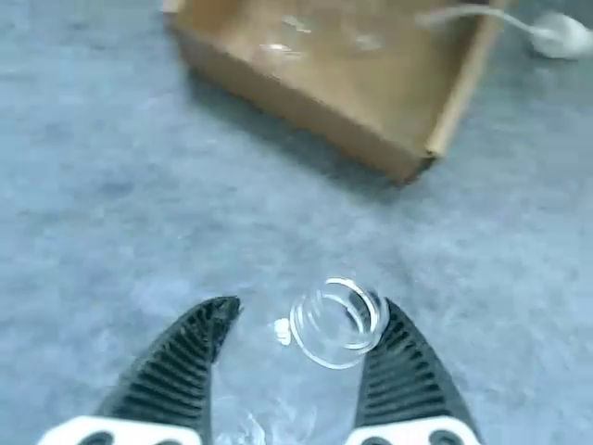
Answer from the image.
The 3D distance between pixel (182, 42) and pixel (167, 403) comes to 0.199 meters.
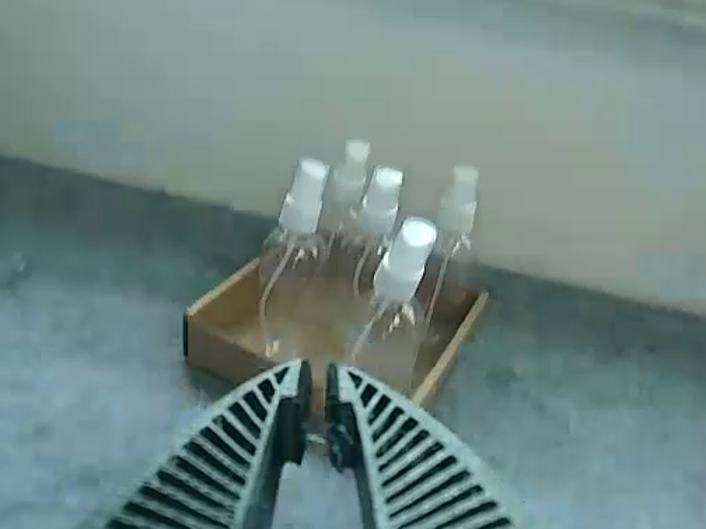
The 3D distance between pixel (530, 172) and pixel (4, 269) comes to 0.410 meters.
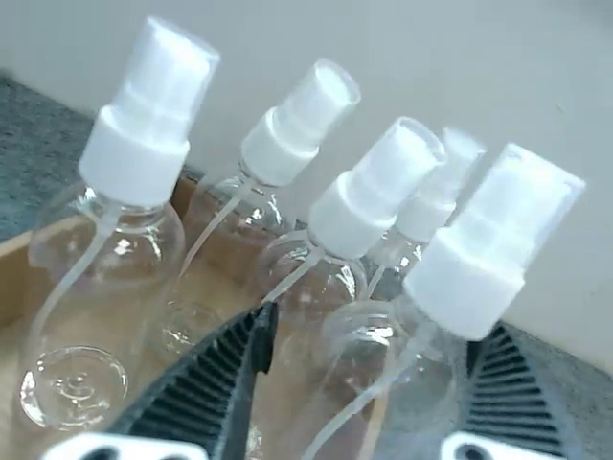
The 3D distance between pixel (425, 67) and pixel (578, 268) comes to 0.189 meters.
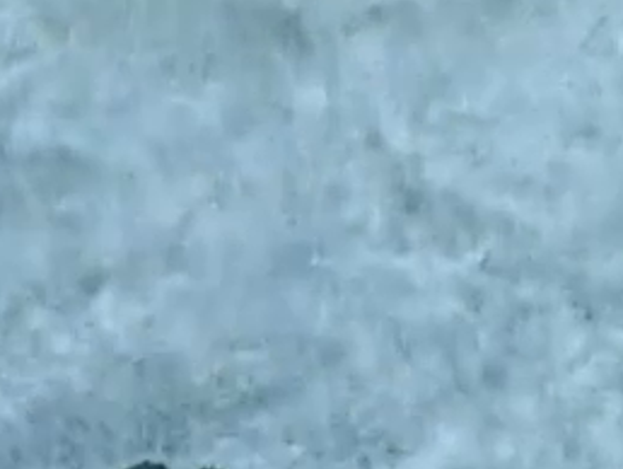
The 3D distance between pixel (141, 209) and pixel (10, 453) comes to 0.036 meters.
